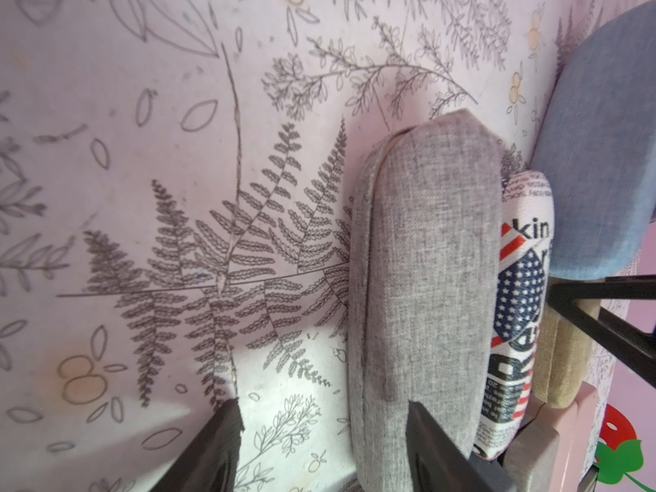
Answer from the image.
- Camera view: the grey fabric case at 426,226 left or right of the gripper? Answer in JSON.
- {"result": "right"}
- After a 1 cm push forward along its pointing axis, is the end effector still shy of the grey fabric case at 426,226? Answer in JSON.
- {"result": true}
